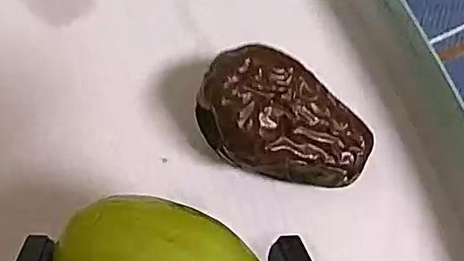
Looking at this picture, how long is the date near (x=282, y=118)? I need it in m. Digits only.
0.056
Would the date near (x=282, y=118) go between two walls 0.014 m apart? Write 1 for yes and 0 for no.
0
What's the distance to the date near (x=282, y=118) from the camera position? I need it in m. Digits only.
0.147
